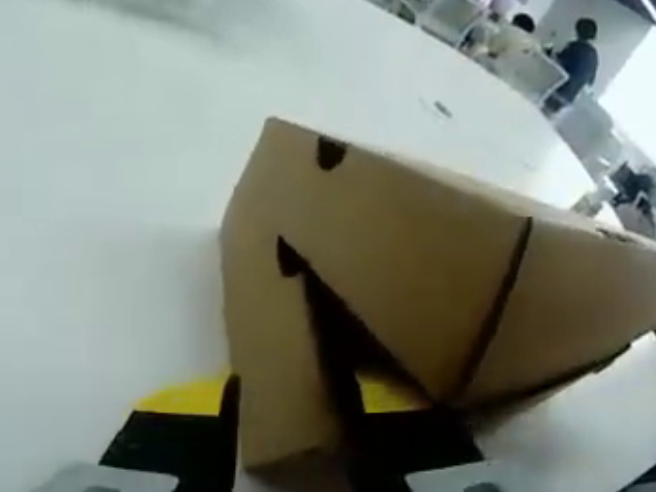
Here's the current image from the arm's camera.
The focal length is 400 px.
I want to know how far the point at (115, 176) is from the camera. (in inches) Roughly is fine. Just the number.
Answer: 9
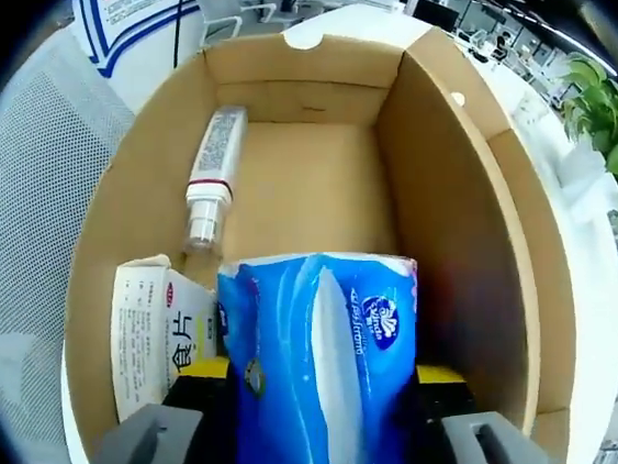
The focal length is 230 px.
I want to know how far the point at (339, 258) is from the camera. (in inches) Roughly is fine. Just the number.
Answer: 3
